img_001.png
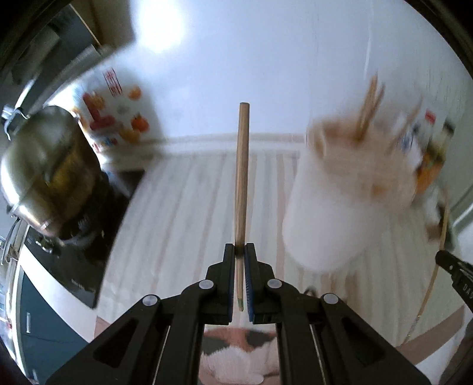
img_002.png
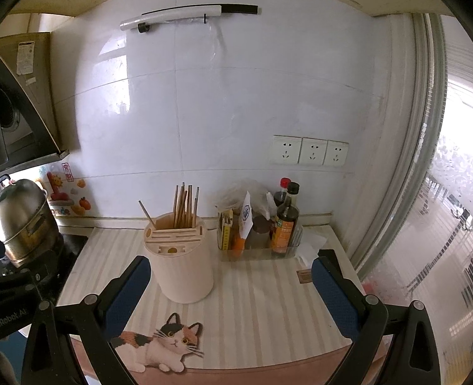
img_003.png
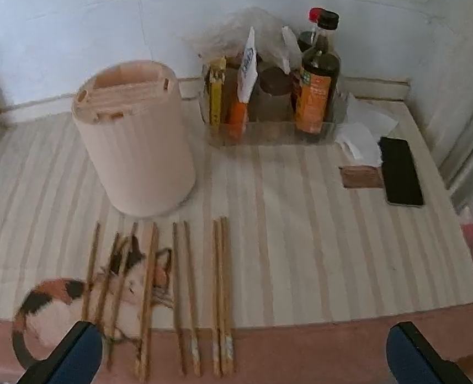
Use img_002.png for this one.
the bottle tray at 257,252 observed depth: 0.545m
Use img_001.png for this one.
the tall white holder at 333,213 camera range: 0.148m
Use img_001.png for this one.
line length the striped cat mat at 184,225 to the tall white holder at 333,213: 0.280m
